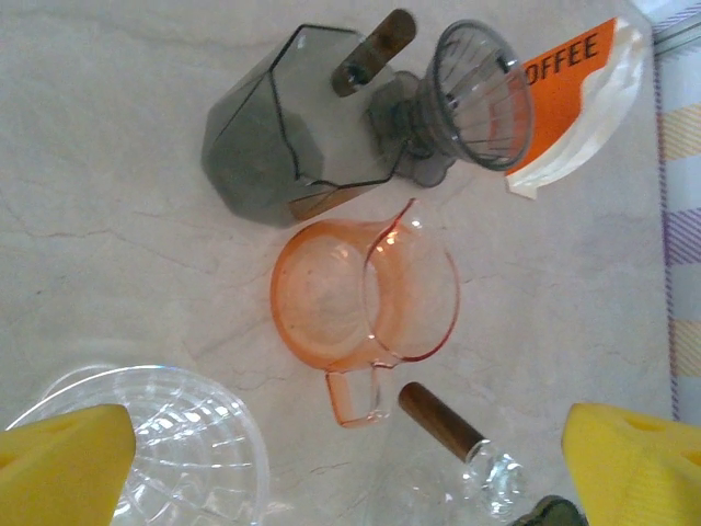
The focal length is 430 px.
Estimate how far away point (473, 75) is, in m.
0.330
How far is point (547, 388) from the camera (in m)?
0.445
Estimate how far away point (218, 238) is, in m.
0.266
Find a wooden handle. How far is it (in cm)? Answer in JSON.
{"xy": [420, 402], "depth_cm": 28.2}
